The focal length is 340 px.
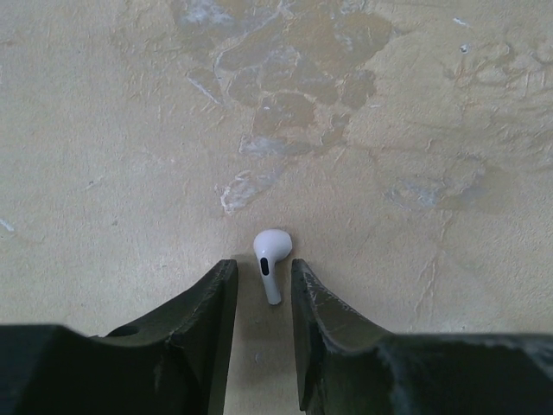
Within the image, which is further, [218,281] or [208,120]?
[208,120]

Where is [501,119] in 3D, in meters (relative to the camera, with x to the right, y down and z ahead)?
(0.101, -0.041, 0.152)

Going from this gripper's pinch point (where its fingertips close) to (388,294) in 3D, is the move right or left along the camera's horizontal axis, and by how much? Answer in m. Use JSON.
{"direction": "right", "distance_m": 0.056}

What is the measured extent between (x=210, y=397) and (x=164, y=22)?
0.533 ft

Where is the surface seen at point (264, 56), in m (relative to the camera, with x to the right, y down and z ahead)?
(-0.008, -0.073, 0.158)

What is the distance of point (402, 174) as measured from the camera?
15.3cm

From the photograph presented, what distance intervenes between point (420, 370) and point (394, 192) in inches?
5.11

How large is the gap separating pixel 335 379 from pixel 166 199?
126 millimetres

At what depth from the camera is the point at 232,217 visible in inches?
6.10

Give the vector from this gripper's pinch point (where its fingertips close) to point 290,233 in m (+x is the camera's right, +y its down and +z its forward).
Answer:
(0.013, -0.015, 0.005)

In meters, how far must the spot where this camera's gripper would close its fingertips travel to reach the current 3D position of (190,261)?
0.03

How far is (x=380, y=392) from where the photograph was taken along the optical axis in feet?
0.10

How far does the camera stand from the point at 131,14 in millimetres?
162

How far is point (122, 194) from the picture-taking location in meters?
0.16

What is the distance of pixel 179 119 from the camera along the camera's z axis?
0.16 m

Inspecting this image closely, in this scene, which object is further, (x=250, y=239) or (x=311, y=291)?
(x=250, y=239)

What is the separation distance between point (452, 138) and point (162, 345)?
0.15 metres

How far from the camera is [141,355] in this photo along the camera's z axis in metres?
0.05

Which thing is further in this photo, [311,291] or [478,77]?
[478,77]

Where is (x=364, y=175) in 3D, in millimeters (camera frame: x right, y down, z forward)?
(38, -16, 153)

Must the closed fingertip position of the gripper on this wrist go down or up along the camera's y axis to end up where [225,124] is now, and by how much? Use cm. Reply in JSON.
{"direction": "up", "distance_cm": 6.5}

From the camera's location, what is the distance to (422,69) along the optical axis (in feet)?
0.51

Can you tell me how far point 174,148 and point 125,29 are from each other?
0.06 meters

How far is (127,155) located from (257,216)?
0.07 metres

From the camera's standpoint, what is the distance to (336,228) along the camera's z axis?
0.501 feet
